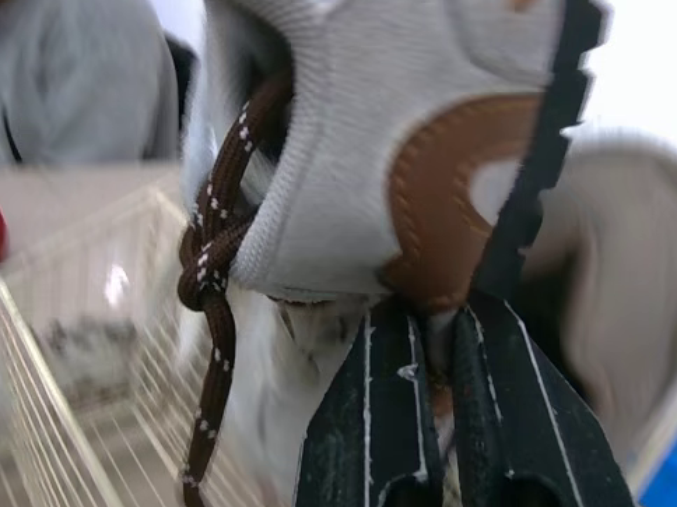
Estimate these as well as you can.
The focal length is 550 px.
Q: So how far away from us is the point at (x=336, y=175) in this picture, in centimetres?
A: That's 6.8 centimetres.
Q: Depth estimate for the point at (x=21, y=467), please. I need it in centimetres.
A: It's roughly 32.9 centimetres from the lens.
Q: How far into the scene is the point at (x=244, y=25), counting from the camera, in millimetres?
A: I'd say 69 millimetres.
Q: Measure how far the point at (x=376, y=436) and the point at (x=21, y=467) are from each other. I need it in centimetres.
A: Close to 34.1 centimetres.
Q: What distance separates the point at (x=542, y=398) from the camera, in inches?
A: Maybe 2.5 inches.
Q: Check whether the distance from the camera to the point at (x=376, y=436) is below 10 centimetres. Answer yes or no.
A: yes
